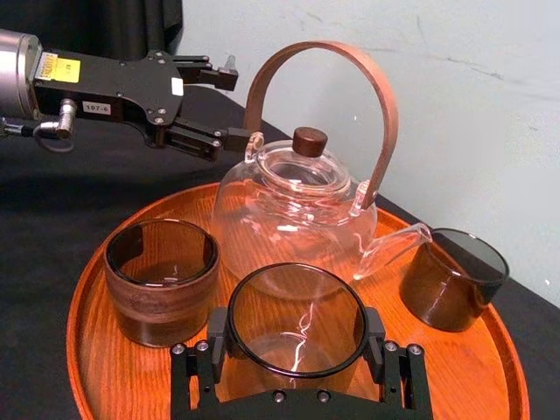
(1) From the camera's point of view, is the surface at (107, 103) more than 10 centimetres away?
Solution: yep
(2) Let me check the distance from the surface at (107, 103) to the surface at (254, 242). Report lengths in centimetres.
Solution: Roughly 14.7 centimetres in a straight line.
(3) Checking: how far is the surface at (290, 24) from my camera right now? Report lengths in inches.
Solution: Close to 22.0 inches.
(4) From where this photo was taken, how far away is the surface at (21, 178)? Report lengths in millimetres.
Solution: Around 366 millimetres.
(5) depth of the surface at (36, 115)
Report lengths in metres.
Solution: It's about 0.242 metres away.
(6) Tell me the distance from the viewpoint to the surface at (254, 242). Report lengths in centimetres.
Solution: 25.9 centimetres from the camera.
